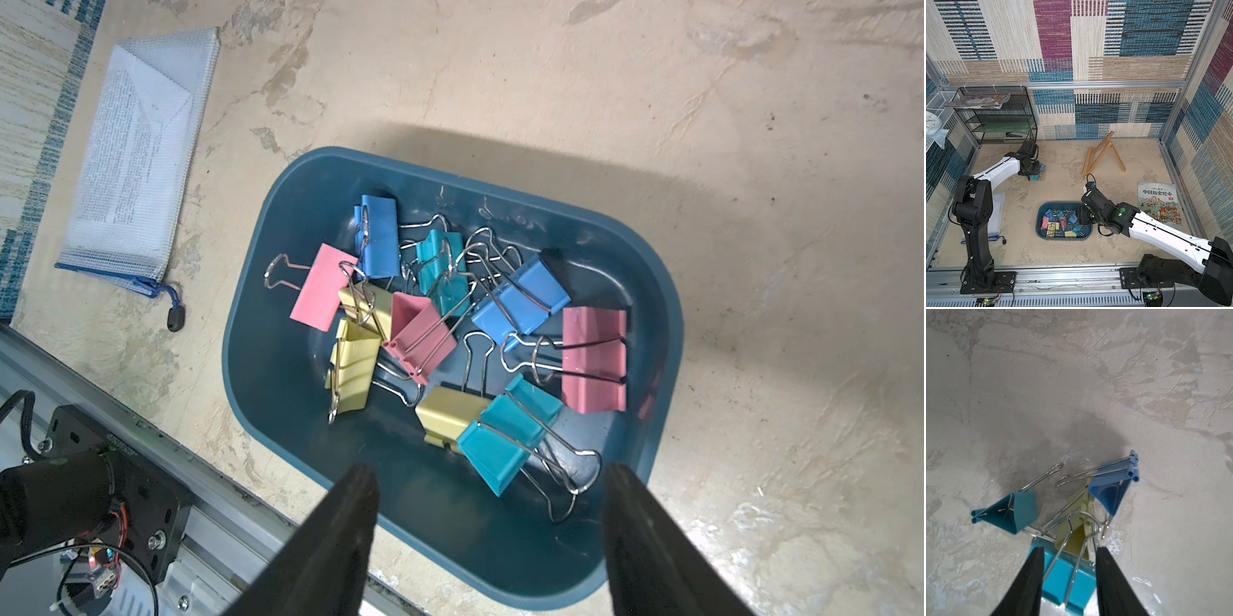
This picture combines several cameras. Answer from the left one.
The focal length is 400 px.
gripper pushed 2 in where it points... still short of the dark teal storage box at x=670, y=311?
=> yes
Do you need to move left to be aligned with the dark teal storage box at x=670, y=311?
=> no
